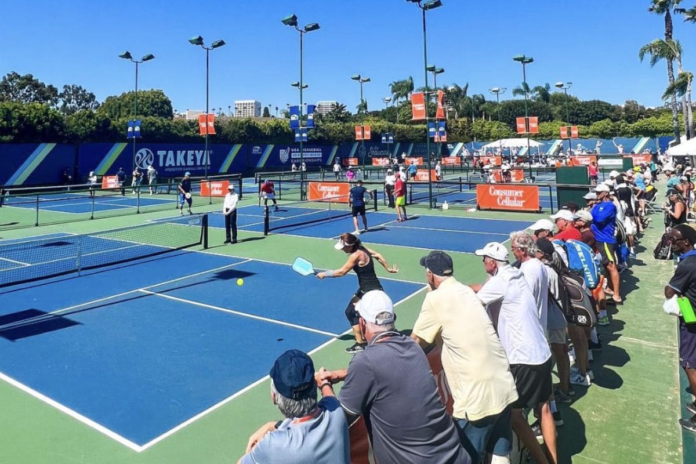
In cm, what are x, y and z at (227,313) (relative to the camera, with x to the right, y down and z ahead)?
(-224, 151, 918)

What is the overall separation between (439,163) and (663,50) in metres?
18.5

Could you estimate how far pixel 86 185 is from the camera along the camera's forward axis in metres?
24.4

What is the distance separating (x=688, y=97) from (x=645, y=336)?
3151 centimetres

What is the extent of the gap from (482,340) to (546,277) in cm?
152

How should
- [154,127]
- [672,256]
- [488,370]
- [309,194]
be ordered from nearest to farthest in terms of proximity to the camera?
[488,370]
[672,256]
[309,194]
[154,127]

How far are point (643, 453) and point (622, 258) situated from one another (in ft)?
24.2

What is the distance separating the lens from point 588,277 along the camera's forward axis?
6.27 meters

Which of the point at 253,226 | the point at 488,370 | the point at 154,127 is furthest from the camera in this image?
the point at 154,127

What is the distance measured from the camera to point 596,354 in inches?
279

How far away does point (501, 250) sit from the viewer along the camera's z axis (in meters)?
4.33

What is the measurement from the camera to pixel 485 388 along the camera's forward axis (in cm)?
340

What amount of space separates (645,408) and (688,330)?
3.67ft

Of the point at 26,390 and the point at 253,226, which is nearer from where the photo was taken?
the point at 26,390

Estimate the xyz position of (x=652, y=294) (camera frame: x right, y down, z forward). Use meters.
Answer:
(6.10, 1.26, 9.93)

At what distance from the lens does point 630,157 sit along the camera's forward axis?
40.2 metres

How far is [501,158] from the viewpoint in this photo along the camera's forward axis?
154 feet

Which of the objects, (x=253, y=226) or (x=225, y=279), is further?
(x=253, y=226)

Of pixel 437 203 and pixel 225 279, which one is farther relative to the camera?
pixel 437 203

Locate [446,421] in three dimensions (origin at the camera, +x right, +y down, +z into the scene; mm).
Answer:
(584, 1118, 2928)

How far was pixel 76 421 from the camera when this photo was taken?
5449mm

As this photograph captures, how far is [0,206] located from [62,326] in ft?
75.6

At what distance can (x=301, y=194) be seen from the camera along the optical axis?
96.1 ft
